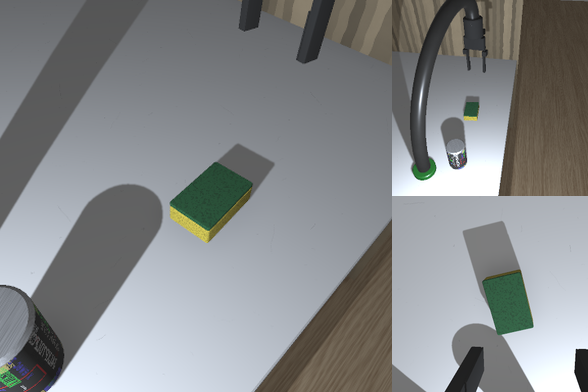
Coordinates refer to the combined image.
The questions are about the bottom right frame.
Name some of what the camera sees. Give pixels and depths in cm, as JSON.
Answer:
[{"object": "sponge", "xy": [508, 302], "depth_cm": 36.0}]

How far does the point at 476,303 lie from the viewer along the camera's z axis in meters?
0.407

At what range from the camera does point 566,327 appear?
1.282 ft

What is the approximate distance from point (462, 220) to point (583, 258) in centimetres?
21.9

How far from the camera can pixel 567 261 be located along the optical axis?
35.9 cm

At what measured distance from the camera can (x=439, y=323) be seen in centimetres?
42.8

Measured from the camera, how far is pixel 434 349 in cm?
44.5

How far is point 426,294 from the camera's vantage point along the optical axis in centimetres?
41.7

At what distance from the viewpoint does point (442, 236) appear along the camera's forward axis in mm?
384

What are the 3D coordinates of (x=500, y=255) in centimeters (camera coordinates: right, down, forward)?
(1.9, -6.8, 37.6)

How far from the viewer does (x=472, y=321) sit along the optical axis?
1.368 ft

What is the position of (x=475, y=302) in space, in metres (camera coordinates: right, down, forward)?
(-0.026, 0.016, 0.406)
